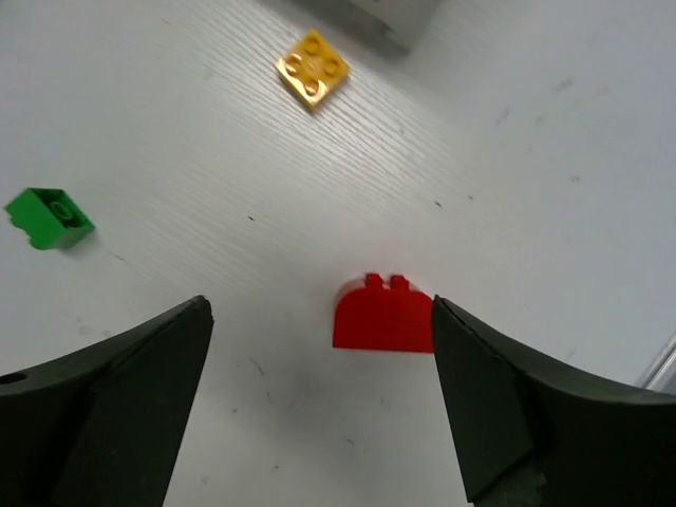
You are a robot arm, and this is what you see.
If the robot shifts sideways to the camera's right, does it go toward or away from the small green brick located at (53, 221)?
Away from.
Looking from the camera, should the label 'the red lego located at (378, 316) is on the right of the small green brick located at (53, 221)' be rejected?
No.
